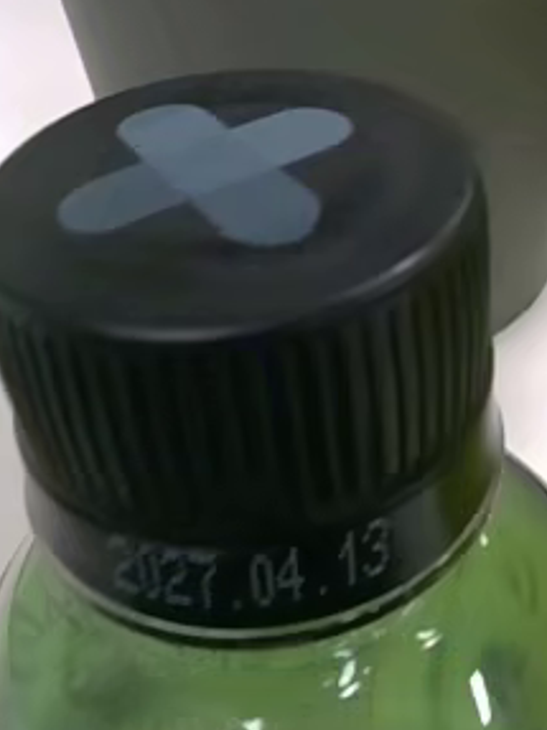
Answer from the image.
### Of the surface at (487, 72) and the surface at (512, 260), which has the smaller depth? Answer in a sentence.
That's the surface at (487, 72).

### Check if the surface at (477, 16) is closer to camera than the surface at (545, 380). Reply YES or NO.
YES.

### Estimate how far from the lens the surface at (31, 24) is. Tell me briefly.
Somewhere near 559 mm.

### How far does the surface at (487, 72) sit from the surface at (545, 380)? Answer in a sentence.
My estimate is 114 mm.

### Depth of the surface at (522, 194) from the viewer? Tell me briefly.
299 mm from the camera.

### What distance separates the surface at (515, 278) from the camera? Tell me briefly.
Approximately 328 mm.

